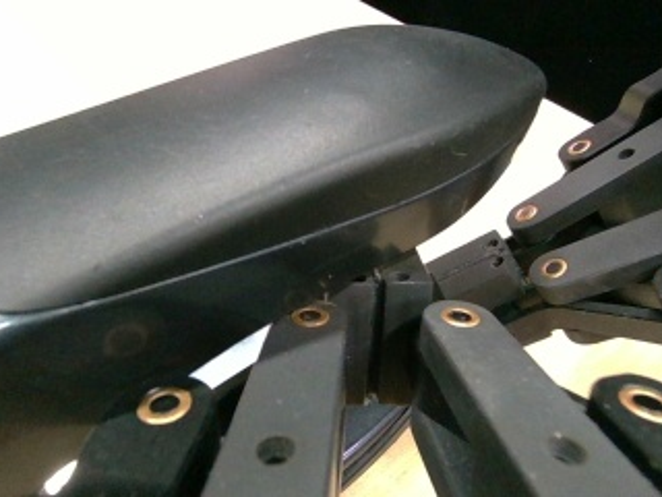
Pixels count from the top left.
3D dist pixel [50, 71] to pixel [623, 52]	28.6 inches
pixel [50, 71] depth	9.3 inches
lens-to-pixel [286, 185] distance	2.2 inches
